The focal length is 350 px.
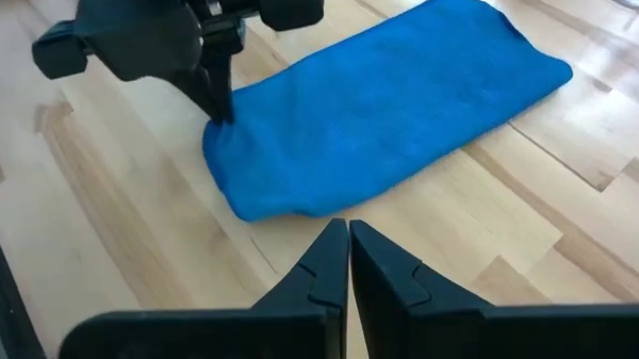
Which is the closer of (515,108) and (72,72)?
(72,72)

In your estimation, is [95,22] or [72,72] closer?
[95,22]

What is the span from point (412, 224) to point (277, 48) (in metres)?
0.206

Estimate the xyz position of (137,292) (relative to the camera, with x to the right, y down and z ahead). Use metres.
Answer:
(-0.130, 0.081, 0.249)

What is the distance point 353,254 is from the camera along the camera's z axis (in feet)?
0.308

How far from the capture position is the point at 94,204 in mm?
281

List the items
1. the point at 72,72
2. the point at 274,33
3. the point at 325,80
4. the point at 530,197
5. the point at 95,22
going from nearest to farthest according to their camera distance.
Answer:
the point at 95,22 → the point at 72,72 → the point at 530,197 → the point at 325,80 → the point at 274,33

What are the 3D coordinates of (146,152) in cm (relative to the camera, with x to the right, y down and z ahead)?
(-14.7, -2.3, 29.5)

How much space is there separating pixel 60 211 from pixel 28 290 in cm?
6.1

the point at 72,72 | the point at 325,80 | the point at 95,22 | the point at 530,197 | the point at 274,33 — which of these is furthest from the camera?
the point at 274,33

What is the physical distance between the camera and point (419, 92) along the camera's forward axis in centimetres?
28.8

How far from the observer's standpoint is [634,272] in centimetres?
22.3

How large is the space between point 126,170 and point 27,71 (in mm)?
178

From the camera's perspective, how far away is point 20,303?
0.830 feet

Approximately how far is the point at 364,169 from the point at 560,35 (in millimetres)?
222

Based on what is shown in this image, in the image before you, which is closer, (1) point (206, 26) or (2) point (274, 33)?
(1) point (206, 26)

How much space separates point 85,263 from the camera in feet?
0.857

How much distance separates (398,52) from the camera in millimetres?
304

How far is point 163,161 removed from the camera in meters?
0.290

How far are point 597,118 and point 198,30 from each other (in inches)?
11.73

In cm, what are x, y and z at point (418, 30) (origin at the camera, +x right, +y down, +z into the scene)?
(9.0, -13.6, 31.1)

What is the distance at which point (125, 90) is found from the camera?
1.070 ft

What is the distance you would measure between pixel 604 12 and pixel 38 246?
20.61 inches
